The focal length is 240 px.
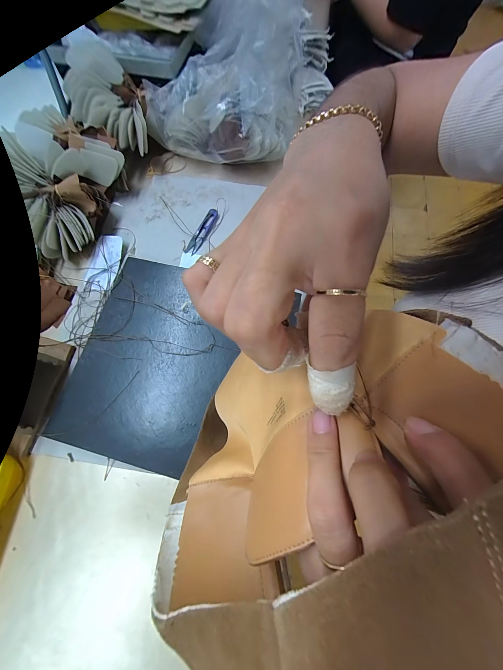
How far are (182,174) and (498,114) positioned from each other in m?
0.489

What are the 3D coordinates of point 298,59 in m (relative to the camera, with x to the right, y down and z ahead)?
(0.102, -0.596, 0.527)

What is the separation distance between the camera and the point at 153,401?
35.1 cm

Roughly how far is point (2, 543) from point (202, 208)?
58.9cm

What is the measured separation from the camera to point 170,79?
453 mm

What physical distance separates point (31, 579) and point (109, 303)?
0.375 meters

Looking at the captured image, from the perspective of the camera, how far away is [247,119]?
0.419m

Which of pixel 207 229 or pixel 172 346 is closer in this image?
pixel 172 346

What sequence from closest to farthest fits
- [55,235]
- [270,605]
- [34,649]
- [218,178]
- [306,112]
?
[270,605] → [34,649] → [55,235] → [218,178] → [306,112]

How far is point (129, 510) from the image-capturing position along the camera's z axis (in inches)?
13.10

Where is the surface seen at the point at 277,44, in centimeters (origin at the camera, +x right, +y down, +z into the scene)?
(4.5, -51.0, 42.8)

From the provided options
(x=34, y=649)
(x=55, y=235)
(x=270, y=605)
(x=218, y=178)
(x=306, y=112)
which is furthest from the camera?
(x=306, y=112)

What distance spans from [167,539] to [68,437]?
0.863 feet

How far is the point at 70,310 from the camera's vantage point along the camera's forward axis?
0.407 m

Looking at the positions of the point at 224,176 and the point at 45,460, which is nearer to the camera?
the point at 45,460

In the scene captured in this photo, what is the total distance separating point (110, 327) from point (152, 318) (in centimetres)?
6.4

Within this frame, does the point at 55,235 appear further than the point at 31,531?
Yes

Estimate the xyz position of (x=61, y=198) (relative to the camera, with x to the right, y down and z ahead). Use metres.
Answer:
(-0.317, -0.227, 0.407)

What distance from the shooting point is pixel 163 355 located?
14.57 inches

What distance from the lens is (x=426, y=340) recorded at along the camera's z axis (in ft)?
0.375

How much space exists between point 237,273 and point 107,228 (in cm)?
48.3

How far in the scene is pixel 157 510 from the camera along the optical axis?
33.3 cm

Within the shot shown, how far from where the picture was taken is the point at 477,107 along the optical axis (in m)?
0.175
